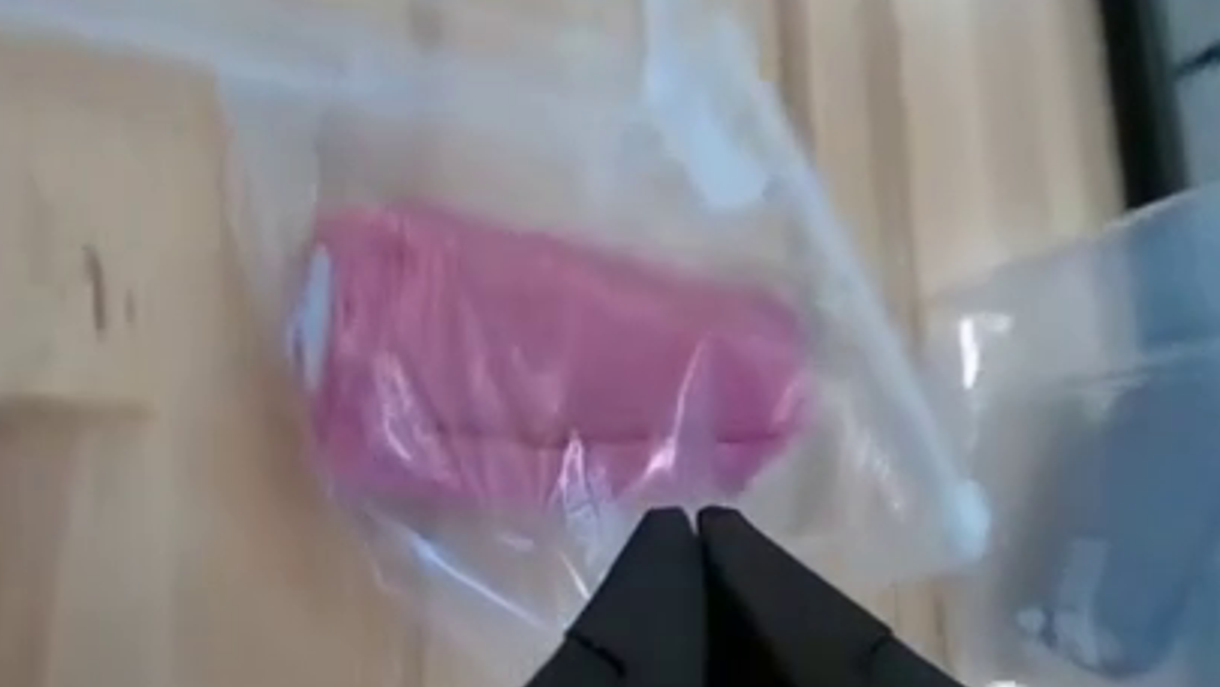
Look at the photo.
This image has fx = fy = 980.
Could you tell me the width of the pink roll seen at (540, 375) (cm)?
That'd be about 5.5 centimetres.
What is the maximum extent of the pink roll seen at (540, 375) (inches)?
Somewhere around 4.2 inches.
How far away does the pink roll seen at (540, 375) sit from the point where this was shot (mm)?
That's 186 millimetres.
